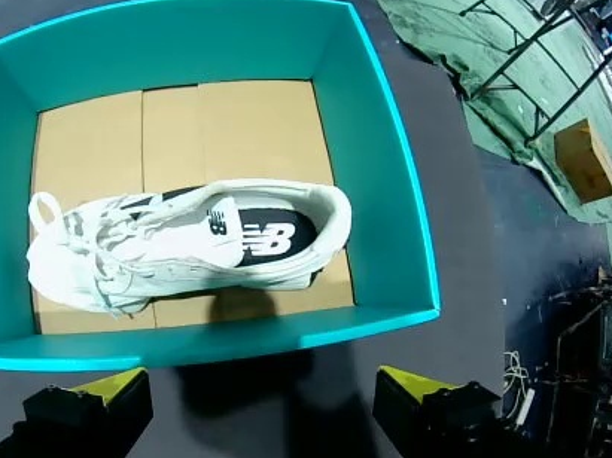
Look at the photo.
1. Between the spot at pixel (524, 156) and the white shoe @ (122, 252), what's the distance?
Approximately 2.239 m.
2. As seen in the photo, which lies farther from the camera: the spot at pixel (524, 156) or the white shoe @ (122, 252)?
The spot at pixel (524, 156) sits farther back.
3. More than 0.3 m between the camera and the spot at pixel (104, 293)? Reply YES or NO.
NO.
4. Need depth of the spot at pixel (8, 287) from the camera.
0.194 m from the camera.
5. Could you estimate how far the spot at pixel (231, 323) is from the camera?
Looks like 0.275 m.
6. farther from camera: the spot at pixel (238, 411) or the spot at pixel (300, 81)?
It's the spot at pixel (300, 81).
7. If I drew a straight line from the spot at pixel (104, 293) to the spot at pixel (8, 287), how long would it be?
Looks like 0.120 m.
